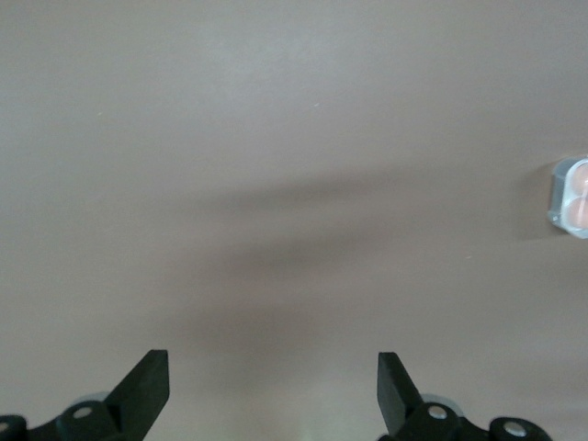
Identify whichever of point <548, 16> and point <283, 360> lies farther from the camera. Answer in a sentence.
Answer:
Of point <548, 16> and point <283, 360>, the one with the larger depth is point <283, 360>.
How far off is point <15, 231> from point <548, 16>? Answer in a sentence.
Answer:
distance from point <548, 16> to point <15, 231> is roughly 74.9 cm
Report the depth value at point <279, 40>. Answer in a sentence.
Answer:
Point <279, 40> lies at roughly 43.2 cm from the camera.
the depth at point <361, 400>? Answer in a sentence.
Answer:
Seen from the camera, point <361, 400> lies at a depth of 58.6 cm.
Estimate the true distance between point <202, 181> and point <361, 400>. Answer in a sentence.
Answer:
The vector from point <202, 181> to point <361, 400> has a length of 43.3 cm.
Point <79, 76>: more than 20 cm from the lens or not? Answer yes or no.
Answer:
Yes.
